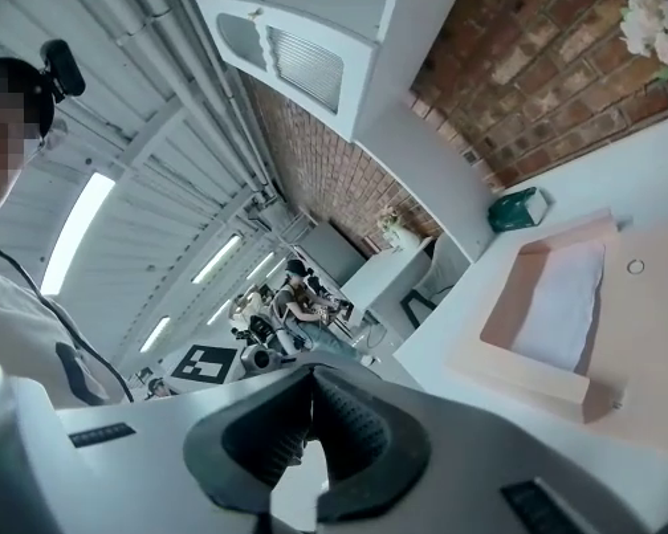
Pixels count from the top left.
Estimate depth: point <222, 138>. Tell me briefly.
Answer:
Point <222, 138> lies at roughly 4.8 ft from the camera.
Estimate depth: point <231, 171>. Tell me briefly.
Answer:
Point <231, 171> lies at roughly 8.2 ft from the camera.
Estimate depth: point <455, 346>. Tell me briefly.
Answer:
Point <455, 346> lies at roughly 1.0 ft from the camera.
Estimate depth: point <255, 190>. Tell me briefly.
Answer:
Point <255, 190> lies at roughly 8.7 ft from the camera.
